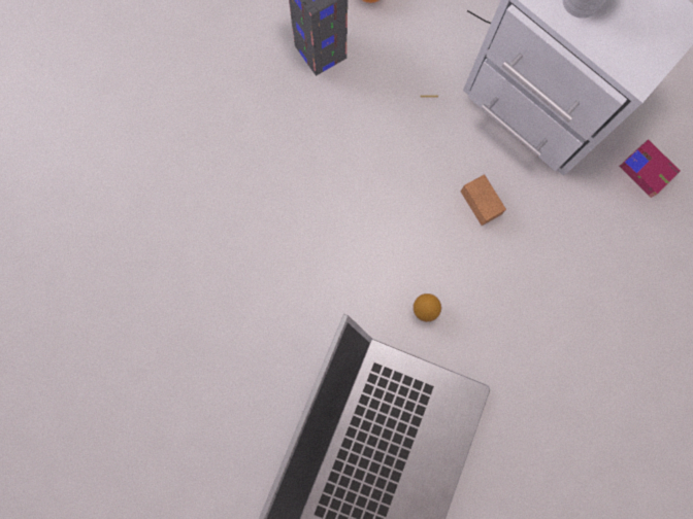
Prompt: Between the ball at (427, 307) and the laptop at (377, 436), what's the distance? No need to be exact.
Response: 23 centimetres.

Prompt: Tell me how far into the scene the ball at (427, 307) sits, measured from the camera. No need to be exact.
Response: 101 centimetres.

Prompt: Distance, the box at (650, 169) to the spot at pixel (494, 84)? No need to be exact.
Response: 34 centimetres.

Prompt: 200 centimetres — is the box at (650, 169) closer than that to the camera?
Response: Yes.

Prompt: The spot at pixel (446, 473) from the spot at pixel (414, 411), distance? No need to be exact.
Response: 11 centimetres.

